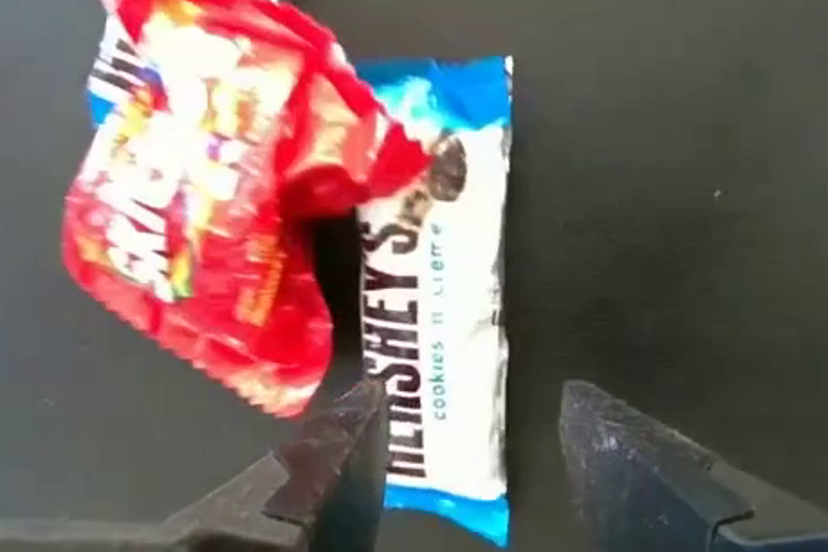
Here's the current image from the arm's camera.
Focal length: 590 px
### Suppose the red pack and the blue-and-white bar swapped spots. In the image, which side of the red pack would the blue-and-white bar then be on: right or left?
Left

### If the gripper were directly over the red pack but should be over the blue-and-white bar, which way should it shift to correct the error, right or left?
Right

